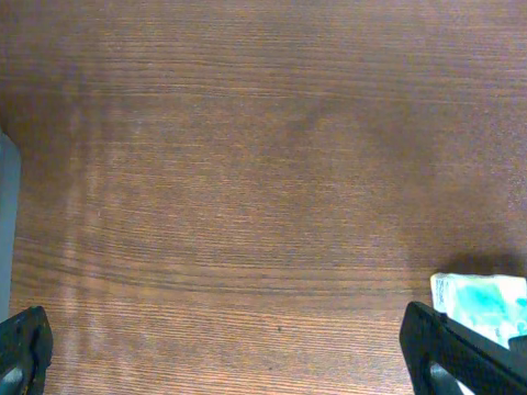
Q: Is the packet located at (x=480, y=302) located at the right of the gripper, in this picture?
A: Yes.
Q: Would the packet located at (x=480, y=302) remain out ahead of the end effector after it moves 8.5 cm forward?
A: Yes.
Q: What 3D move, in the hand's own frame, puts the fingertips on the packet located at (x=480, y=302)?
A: Right 16.9 cm, down 9.4 cm and forward 11.1 cm.
